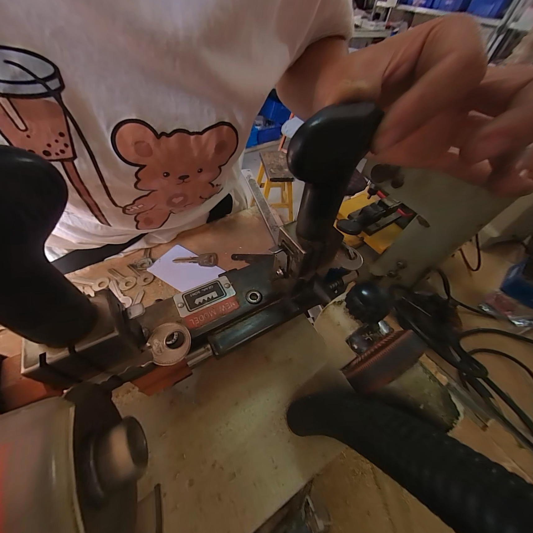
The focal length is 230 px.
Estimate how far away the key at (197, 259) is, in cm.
29.9
